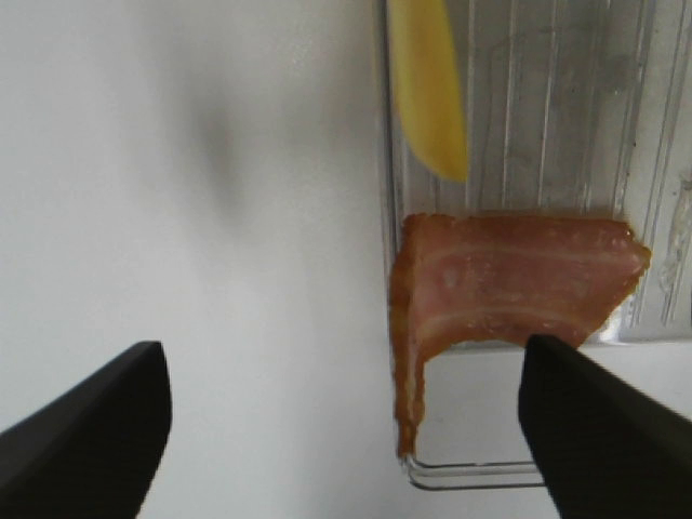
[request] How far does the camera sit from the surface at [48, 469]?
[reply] 0.073m
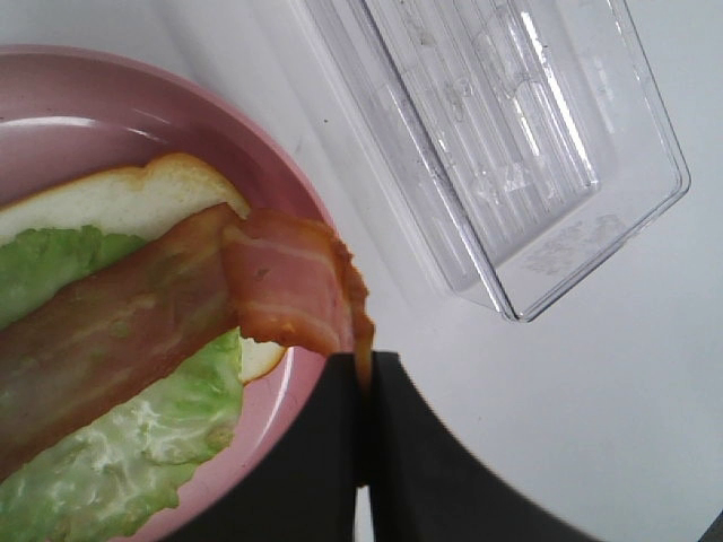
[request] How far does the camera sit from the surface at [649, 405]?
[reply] 0.360m
